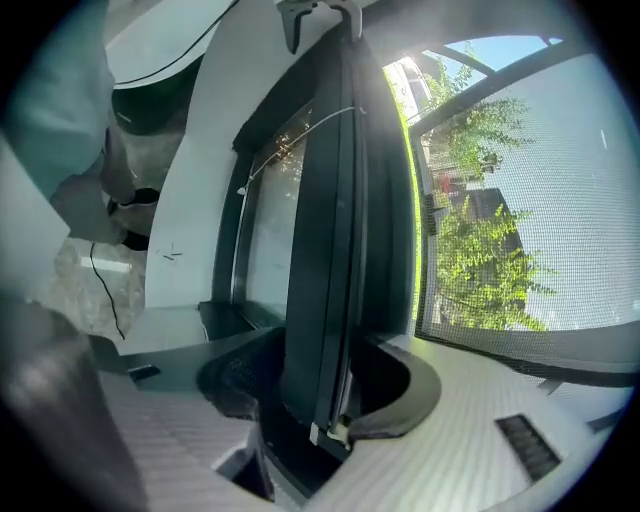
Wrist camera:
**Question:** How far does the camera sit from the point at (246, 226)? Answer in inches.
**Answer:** About 25.0 inches

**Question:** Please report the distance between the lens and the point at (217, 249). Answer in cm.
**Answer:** About 58.4 centimeters

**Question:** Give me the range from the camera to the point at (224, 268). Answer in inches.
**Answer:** About 23.4 inches

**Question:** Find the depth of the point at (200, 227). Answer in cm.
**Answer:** About 54.5 centimeters

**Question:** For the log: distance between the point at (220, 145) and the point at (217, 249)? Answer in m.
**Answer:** About 0.508 meters

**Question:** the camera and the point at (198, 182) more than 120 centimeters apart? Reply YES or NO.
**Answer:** NO

